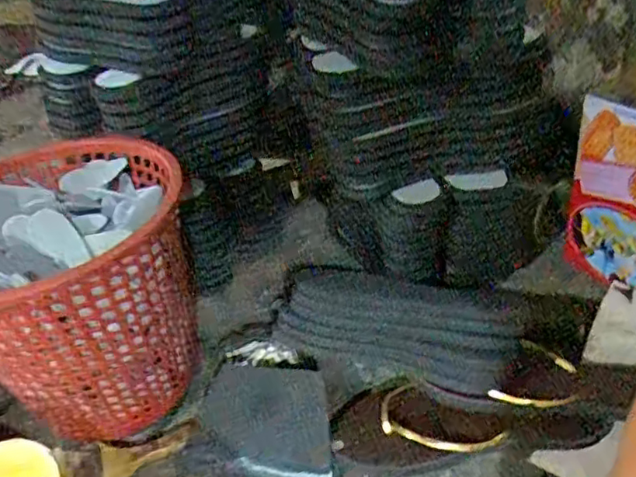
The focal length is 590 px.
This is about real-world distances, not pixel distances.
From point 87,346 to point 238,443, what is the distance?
17.8 cm

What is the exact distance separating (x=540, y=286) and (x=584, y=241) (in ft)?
0.253

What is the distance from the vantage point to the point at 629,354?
62.8cm

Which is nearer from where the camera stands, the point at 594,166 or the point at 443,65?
the point at 443,65

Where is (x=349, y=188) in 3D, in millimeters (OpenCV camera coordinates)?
(36, -57, 674)

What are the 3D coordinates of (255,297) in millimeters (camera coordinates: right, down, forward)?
(-76, 73, 729)

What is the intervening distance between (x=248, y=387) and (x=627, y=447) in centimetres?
37.2

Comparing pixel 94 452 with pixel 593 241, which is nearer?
pixel 94 452

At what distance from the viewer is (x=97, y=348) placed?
20.79 inches

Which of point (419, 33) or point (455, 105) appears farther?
point (455, 105)

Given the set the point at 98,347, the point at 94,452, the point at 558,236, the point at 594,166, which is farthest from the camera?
the point at 558,236

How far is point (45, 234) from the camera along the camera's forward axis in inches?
20.20

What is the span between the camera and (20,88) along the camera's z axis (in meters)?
1.423

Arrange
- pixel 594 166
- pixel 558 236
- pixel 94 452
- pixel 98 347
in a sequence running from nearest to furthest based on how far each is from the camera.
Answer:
pixel 98 347 → pixel 94 452 → pixel 594 166 → pixel 558 236

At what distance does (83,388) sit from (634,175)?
1.967ft

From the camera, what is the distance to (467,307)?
0.745 meters

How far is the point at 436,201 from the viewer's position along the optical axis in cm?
68.6

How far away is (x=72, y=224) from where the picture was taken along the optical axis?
0.522 meters

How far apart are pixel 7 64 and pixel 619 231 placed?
4.530 feet

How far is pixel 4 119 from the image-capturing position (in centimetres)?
134.0

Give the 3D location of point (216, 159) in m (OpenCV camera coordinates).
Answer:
(-0.130, -0.101, 0.764)

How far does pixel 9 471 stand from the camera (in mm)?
492

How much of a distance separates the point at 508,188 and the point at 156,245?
41.5 cm
